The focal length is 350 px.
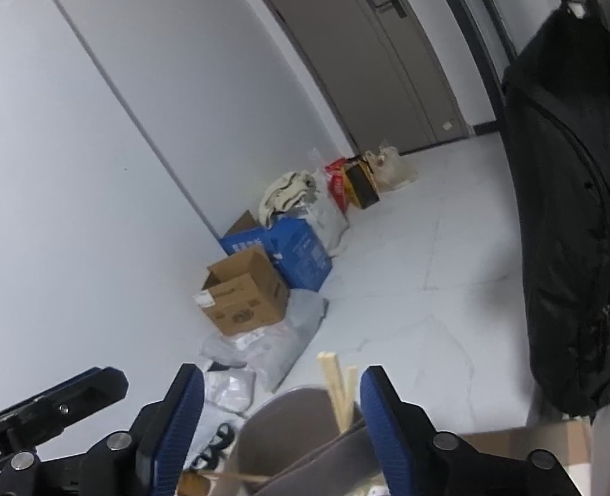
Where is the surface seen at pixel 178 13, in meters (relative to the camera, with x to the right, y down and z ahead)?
(-0.632, -1.255, 1.438)

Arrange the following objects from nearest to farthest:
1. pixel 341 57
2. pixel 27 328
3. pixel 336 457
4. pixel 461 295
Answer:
pixel 336 457
pixel 27 328
pixel 461 295
pixel 341 57

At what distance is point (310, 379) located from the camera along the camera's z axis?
1.051m

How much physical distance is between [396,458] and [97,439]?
44.12 inches

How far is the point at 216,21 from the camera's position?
1.672 metres

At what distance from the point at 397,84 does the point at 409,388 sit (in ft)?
6.319

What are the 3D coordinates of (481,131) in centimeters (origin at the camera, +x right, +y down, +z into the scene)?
(116.0, -78.7, 199.3)

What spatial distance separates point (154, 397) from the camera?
1.013 metres

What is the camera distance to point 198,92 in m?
1.474

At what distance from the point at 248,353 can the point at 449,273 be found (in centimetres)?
74.8

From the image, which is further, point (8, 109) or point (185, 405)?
point (8, 109)

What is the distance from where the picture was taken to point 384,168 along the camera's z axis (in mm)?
1895

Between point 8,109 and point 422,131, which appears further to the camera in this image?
point 422,131

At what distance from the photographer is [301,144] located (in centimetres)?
208.4

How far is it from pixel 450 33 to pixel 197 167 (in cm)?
168.0

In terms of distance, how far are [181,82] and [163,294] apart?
0.970 meters

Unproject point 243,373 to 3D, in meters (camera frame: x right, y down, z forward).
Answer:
(-0.214, 0.440, 1.152)

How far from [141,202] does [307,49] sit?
168.3cm

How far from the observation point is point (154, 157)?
1218 millimetres

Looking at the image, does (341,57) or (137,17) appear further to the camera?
(341,57)

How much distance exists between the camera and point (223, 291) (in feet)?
3.734

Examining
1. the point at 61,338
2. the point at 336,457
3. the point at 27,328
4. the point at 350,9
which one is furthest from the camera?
the point at 350,9

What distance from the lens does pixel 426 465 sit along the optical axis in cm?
6.9
